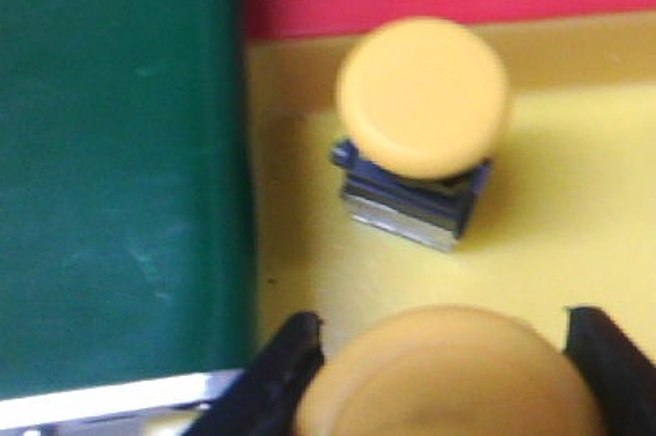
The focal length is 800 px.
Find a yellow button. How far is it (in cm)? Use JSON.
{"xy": [424, 87], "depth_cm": 17.6}
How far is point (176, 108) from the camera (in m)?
0.178
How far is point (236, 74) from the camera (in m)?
0.187
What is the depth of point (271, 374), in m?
0.093
